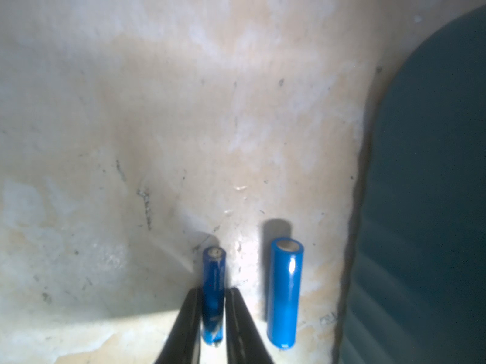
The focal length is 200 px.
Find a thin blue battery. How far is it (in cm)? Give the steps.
Pixel: (213, 274)
Endpoints: (211, 344), (214, 246)
Span in the image = √((214 − 211)² + (344 − 246)²) = 98 px
Physical span ≈ 4.1 cm
Distance from the camera = focal length × physical span ÷ span in the image = 200 × 4.1 ÷ 98 = 8.4 cm
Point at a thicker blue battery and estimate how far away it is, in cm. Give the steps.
Pixel: (283, 292)
Endpoints: (267, 292), (299, 295)
Span in the image = √((299 − 267)² + (295 − 292)²) = 32 px
Physical span ≈ 1.4 cm
Distance from the camera = focal length × physical span ÷ span in the image = 200 × 1.4 ÷ 32 = 8.8 cm
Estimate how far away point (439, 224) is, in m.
0.062
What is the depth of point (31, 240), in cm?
7.9
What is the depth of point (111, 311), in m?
0.091
